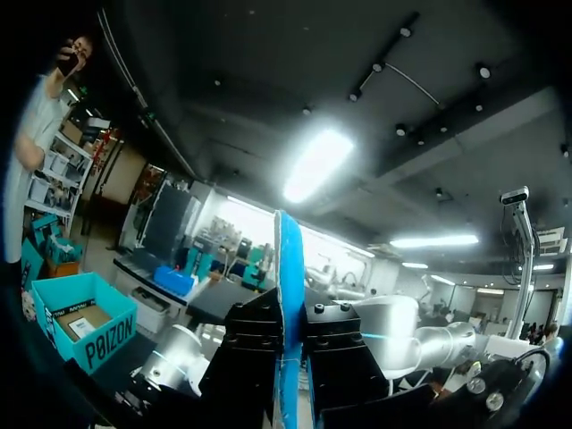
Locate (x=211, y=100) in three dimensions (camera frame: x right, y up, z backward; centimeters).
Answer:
(-144.1, 210.5, -253.4)

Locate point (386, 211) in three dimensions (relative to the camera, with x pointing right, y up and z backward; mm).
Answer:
(2263, 260, -4254)

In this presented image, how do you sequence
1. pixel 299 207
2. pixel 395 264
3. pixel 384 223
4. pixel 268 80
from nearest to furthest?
pixel 268 80 → pixel 384 223 → pixel 299 207 → pixel 395 264

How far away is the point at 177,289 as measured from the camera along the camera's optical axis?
1.187 metres

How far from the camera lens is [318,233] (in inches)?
251.68

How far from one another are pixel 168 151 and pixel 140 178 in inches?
54.03

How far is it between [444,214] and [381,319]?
4.258m

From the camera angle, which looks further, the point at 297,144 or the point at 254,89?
the point at 297,144

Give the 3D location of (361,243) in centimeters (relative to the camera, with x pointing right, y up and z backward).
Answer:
(233.3, -75.5, -626.5)

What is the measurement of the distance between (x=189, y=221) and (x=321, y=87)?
7.240 feet

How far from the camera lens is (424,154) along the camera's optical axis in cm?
181.4

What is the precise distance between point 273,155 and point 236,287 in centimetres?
306.6

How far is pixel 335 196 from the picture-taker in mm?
4258

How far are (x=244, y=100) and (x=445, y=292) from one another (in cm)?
807.6

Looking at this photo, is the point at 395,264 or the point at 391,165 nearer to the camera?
the point at 391,165

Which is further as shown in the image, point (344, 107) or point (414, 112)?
point (344, 107)

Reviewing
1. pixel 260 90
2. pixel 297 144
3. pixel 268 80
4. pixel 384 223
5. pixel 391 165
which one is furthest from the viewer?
pixel 384 223

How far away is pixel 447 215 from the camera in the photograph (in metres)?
3.123

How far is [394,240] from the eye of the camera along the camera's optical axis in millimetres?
4220

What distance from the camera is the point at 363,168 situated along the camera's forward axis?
9.729 feet

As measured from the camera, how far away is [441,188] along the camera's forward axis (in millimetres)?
2731

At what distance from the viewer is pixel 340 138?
168.4 cm

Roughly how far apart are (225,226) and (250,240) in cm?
104.3
